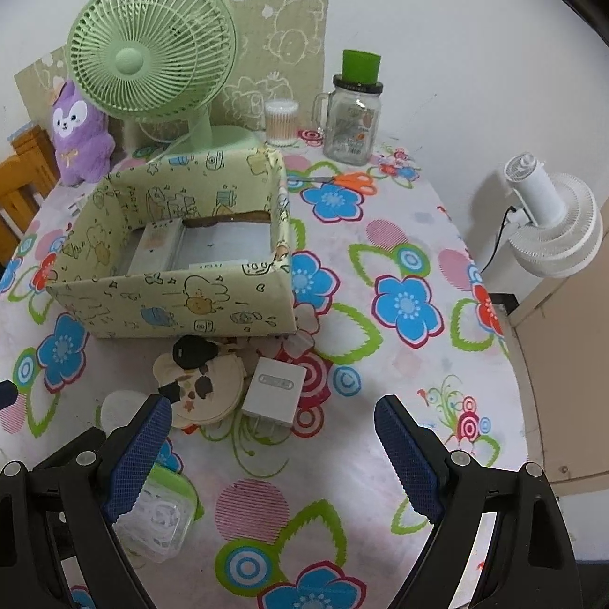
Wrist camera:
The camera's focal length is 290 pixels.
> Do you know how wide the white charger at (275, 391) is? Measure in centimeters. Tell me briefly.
The white charger at (275, 391): about 3.9 centimeters.
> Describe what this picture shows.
A gripper reaches over a table with a colorful floral cloth, holding an open patterned box, a fan, a jar, a plush toy and other small items.
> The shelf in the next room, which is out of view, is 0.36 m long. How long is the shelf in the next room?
The shelf in the next room is 0.36 m long.
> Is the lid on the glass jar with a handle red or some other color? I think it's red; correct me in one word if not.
Green
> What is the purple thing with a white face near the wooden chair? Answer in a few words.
A purple plush toy
